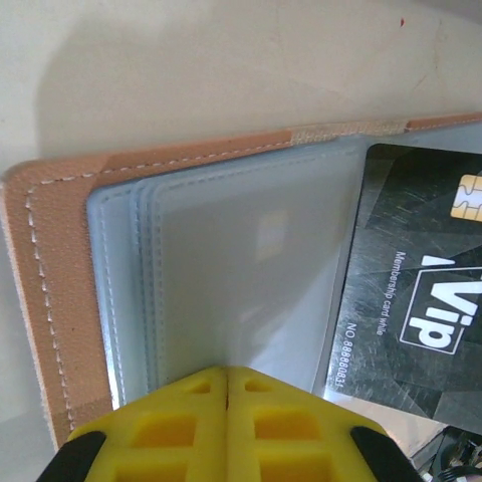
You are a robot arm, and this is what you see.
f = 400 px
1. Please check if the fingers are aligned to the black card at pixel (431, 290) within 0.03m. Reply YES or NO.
NO.
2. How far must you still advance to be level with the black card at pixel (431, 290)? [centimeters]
About 1.7cm.
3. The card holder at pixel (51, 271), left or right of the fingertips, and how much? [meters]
Left: 0.030m.
